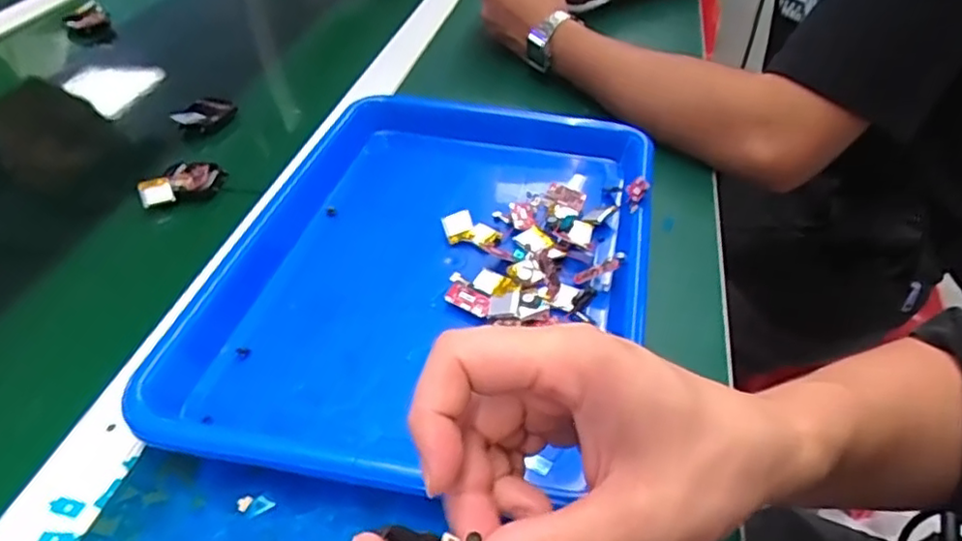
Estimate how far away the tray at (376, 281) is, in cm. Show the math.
Edge pixels: (162, 337), (642, 337)
Real size ≈ 31.6 cm
Size in pixels = 642 - 162 = 480 px
Focal length ≈ 640 px
Depth = focal length * real size / size in pixels = 640 * 31.6 / 480 = 42.1 cm
